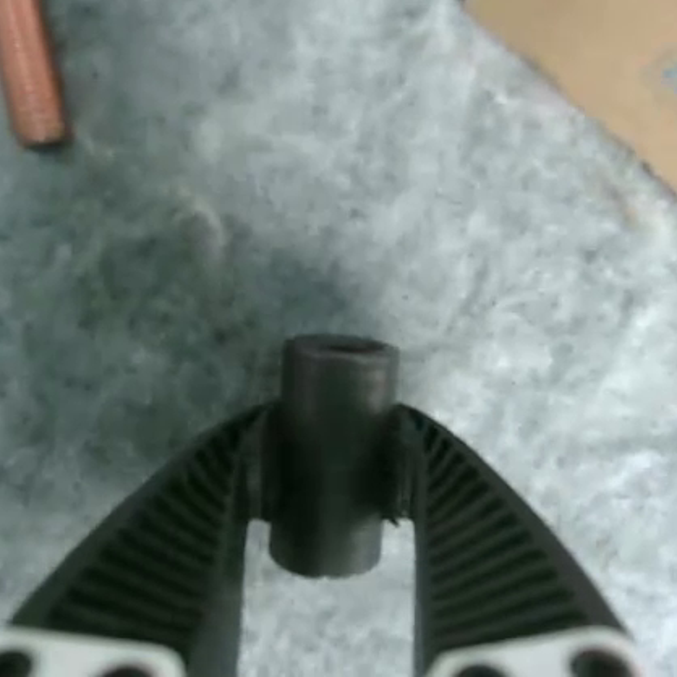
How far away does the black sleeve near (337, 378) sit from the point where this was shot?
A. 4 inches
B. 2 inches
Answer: A
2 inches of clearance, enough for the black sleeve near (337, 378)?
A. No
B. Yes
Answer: B
